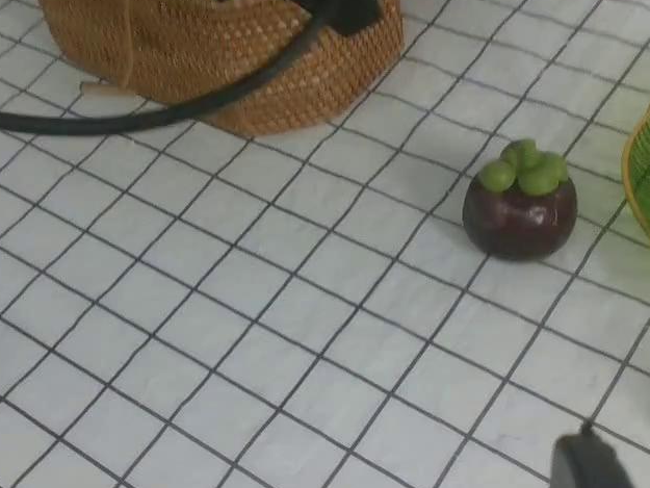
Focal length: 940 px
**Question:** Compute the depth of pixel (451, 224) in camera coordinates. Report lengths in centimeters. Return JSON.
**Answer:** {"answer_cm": 57.6}

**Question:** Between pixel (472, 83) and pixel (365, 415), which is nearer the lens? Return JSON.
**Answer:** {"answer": "pixel (365, 415)"}

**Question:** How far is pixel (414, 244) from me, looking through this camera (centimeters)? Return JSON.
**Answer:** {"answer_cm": 57.0}

